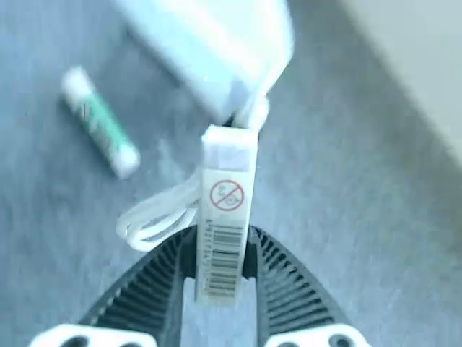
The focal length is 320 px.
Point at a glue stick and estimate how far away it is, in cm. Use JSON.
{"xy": [99, 123], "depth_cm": 25.6}
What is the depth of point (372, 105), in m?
0.382
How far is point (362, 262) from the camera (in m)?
0.313
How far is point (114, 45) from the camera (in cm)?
28.0
